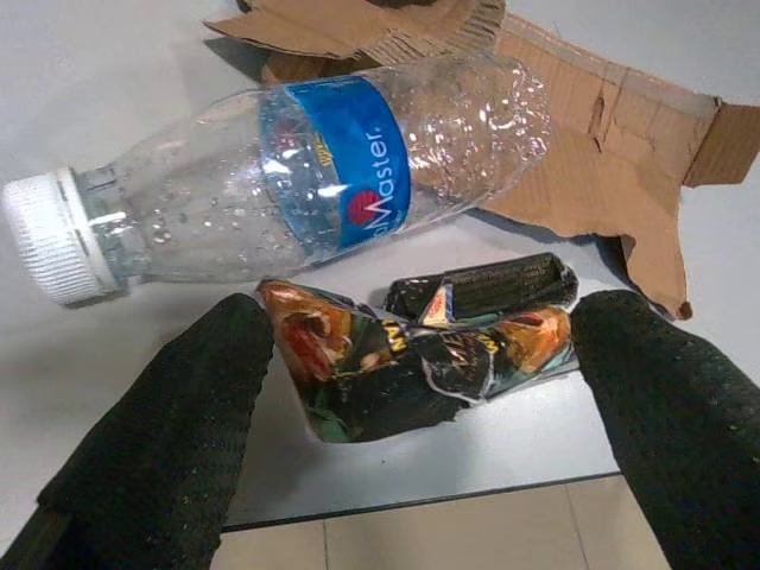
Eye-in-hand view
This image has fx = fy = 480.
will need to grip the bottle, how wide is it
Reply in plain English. That'd be about 2.0 inches.
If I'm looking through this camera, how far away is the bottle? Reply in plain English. It's 4.9 inches away.
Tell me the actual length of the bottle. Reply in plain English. It's 6.4 inches long.
